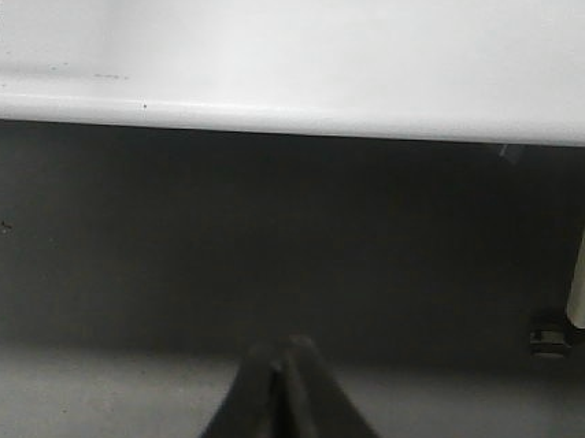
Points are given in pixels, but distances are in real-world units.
Report the point-to-point distance between pixel column 8, row 151 and pixel column 21, row 138. No need to be exact.
=> That's roughly 30 mm.
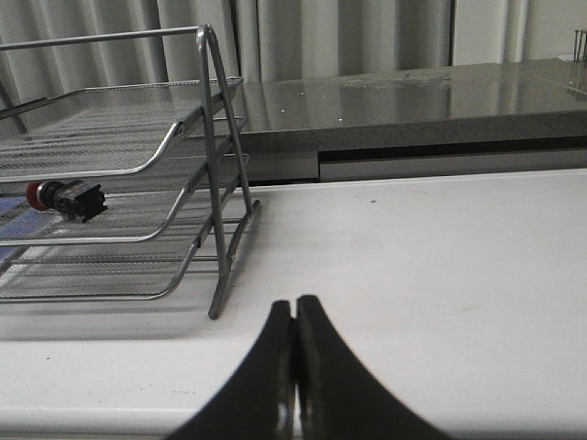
Report the point-to-point distance between pixel column 145, row 246 and pixel column 265, row 193. No need to be exact.
=> That's roughly 222 mm.
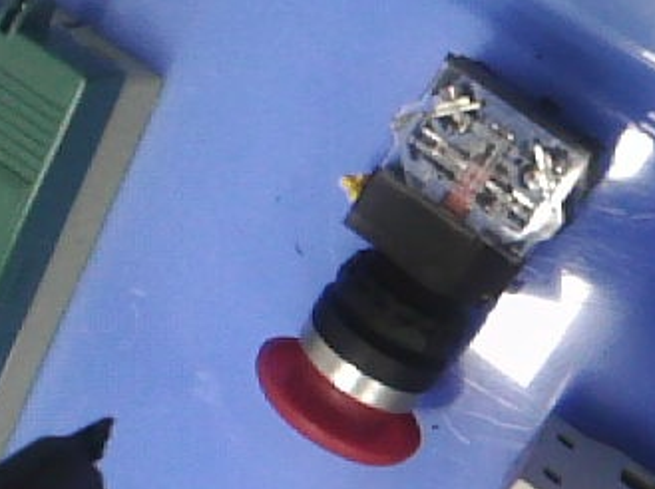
Report the point-to-point distance between pixel column 644, row 221 and pixel column 335, row 225. No need to be exact.
=> That's roughly 68 mm.
